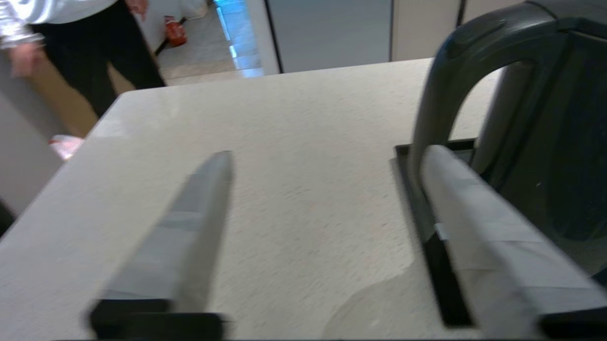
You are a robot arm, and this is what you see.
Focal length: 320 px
the spot at (x=56, y=105) / the handle near (x=452, y=84) distance (cm) = 225.5
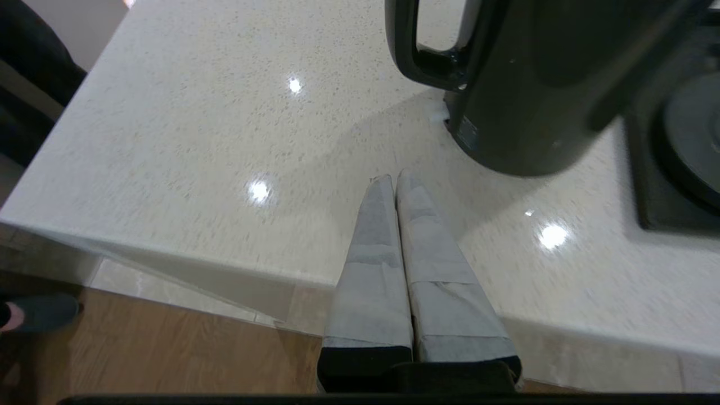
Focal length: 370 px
the kettle near (x=522, y=95) / the spot at (x=33, y=287) distance (cm) = 176.6
